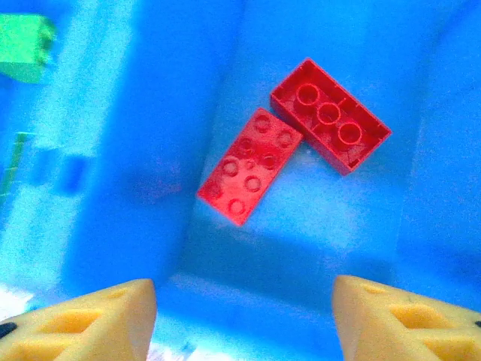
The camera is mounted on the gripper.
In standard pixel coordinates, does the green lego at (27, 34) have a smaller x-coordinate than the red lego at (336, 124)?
yes
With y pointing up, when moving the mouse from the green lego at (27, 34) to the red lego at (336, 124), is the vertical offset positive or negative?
negative
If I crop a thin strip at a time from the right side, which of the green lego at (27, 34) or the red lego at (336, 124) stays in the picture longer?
the green lego
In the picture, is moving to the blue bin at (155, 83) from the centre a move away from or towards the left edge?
towards
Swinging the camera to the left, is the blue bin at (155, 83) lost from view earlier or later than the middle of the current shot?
later
